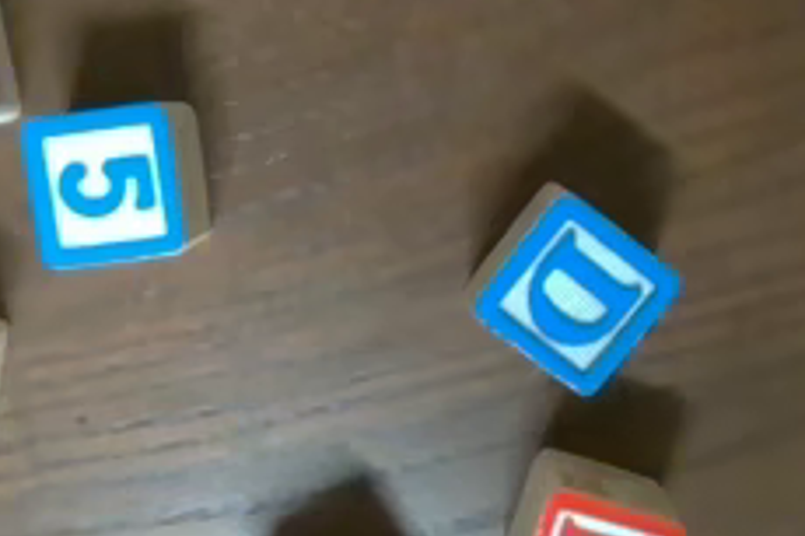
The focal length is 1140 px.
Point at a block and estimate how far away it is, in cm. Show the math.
Pixel: (572, 289)
Edges: (502, 238), (637, 343)
Size in pixels = sqrt((637 - 502)^2 + (343 - 238)^2) = 171 px
Real size: about 3.4 cm
Depth = focal length * real size / size in pixels = 1140 * 3.4 / 171 = 22.7 cm
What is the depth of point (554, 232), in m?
0.221
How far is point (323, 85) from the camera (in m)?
0.248
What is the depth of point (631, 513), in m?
0.232
